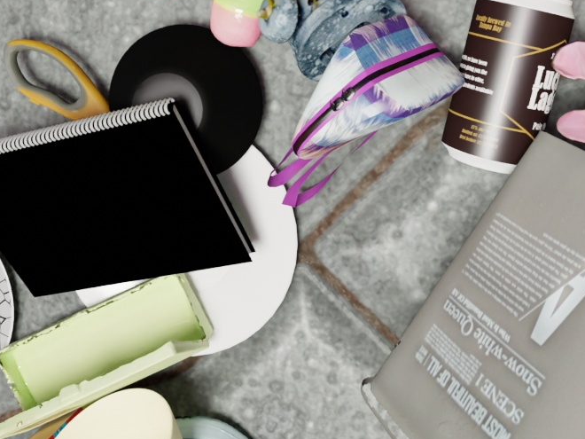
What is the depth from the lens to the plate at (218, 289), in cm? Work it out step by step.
Opposite edges: (86, 306), (264, 155)
True size parallel to the image plane ≈ 19.6 cm
Size in pixels = √((264 - 86)² + (306 - 155)²) = 233 px
Focal length ≈ 810 px
Distance from the camera = focal length · true size / size in pixels = 810 · 19.6 / 233 = 68.1 cm
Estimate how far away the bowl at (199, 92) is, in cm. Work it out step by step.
Opposite edges: (127, 50), (259, 131)
True size parallel to the image plane ≈ 11.8 cm
Size in pixels = √((259 - 127)² + (131 - 50)²) = 155 px
Distance from the camera = focal length · true size / size in pixels = 810 · 11.8 / 155 = 61.7 cm
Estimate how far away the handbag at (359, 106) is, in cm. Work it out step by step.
Opposite edges: (269, 185), (445, 56)
True size parallel to the image plane ≈ 16.1 cm
Size in pixels = √((445 - 269)² + (185 - 56)²) = 218 px
Distance from the camera = focal length · true size / size in pixels = 810 · 16.1 / 218 = 59.8 cm
